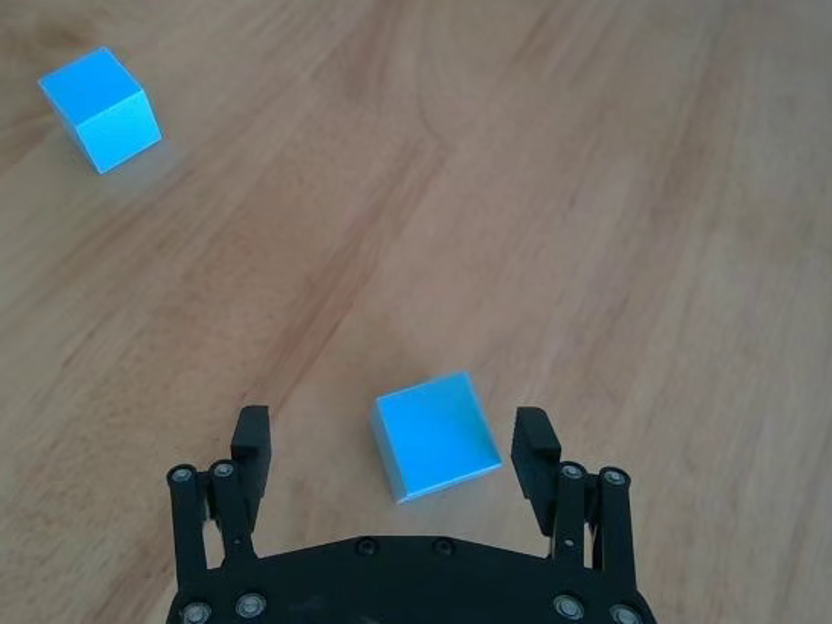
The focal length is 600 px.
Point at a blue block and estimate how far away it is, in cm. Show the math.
Position in the image: (101, 102)
Endpoints: (68, 130), (138, 84)
Size in pixels = √((138 − 68)² + (130 − 84)²) = 84 px
Actual size ≈ 3.2 cm
Distance from the camera = focal length × actual size / size in pixels = 600 × 3.2 / 84 = 22.9 cm
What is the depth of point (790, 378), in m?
0.225
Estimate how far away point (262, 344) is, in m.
0.220
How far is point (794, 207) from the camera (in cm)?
26.1
